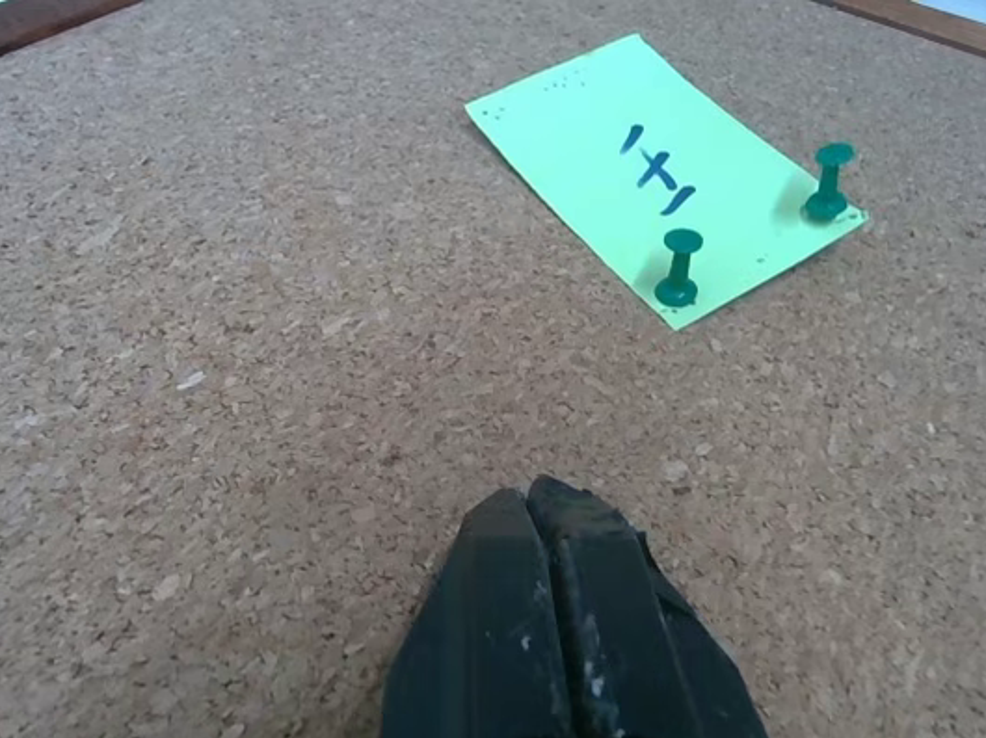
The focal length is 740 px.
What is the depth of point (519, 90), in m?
0.173
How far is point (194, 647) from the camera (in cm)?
9.1
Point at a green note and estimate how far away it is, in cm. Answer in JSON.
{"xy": [607, 121], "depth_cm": 16.8}
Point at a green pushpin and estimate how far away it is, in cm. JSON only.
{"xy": [678, 289], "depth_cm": 13.6}
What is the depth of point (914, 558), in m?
0.107
